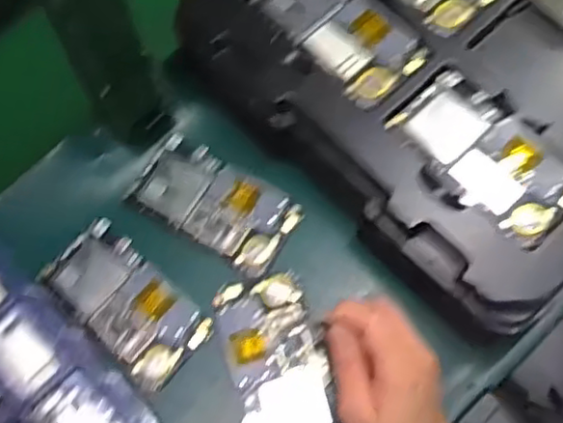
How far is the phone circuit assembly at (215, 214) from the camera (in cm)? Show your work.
Opposite edges: (148, 163), (281, 248)
True size ≈ 12.2 cm
Size in pixels = √((281 − 148)² + (248 − 163)²) = 158 px
Focal length ≈ 670 px
Depth = focal length × true size / size in pixels = 670 × 12.2 / 158 = 51.7 cm
